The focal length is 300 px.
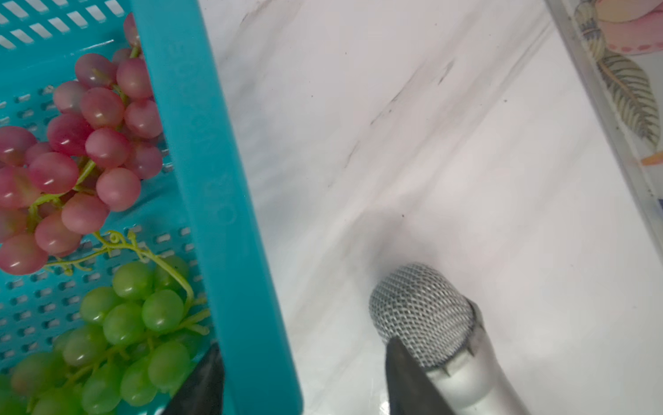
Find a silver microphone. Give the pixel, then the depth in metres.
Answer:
[425,310], 0.144 metres

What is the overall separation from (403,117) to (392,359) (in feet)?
0.446

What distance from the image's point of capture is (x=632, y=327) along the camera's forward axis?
19.9 centimetres

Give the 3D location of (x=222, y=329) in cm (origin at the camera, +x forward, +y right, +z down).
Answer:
(6.4, -2.4, 2.5)

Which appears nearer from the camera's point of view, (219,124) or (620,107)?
(219,124)

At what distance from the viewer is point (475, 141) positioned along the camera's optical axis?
7.58 inches

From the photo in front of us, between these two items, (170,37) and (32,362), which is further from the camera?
(32,362)

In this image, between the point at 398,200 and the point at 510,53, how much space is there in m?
0.111

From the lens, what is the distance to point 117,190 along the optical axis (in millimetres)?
125

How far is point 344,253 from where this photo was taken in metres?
0.183

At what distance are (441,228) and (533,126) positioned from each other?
0.268 feet

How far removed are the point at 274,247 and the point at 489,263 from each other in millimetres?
130

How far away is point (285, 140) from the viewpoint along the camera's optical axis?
18.1 cm

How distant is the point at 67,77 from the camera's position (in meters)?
0.154

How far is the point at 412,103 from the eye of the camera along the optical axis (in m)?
0.189

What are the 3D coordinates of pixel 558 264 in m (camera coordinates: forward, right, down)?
(0.196, 0.135, 0.031)

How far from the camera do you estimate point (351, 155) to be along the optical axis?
0.185m

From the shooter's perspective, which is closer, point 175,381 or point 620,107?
point 175,381
